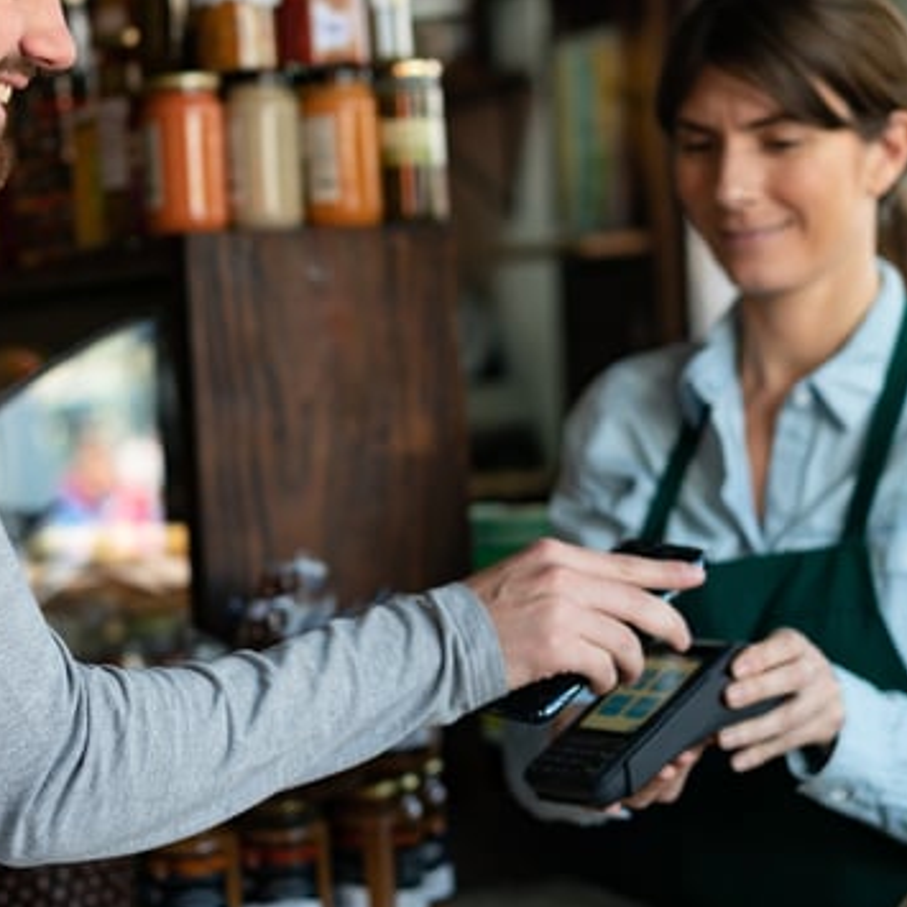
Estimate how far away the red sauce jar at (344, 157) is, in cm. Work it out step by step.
Opposite edges: (335, 67), (347, 228)
True size: about 16.6 cm
Size in the image = sqrt((347 - 335)^2 + (228 - 67)^2) = 161 px
Focal length: about 2190 px
Distance from the camera = focal length * true size / size in the image = 2190 * 16.6 / 161 = 225.8 cm
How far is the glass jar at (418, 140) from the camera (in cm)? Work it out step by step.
Opposite edges: (410, 58), (418, 221)
True size: about 17.0 cm
Size in the image = sqrt((418 - 410)^2 + (221 - 58)^2) = 163 px
Distance from the camera = focal length * true size / size in the image = 2190 * 17.0 / 163 = 228.4 cm
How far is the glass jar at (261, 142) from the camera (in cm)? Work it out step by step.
Opposite edges: (260, 74), (269, 229)
True size: about 15.8 cm
Size in the image = sqrt((269 - 260)^2 + (229 - 74)^2) = 155 px
Distance from the camera = focal length * true size / size in the image = 2190 * 15.8 / 155 = 223.2 cm
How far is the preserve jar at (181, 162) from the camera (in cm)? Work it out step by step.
Opposite edges: (181, 72), (189, 233)
True size: about 16.4 cm
Size in the image = sqrt((189 - 181)^2 + (233 - 72)^2) = 161 px
Distance from the camera = focal length * true size / size in the image = 2190 * 16.4 / 161 = 223.1 cm
